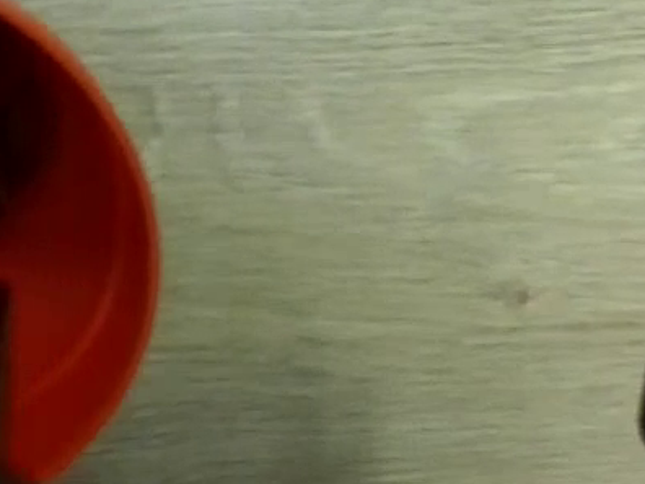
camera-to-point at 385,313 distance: 0.315 m.
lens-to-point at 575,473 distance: 0.336 m.
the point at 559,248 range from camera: 0.323 m.
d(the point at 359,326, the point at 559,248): 0.055 m.
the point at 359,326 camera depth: 0.314 m.
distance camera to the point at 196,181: 0.296 m.
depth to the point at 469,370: 0.324 m.
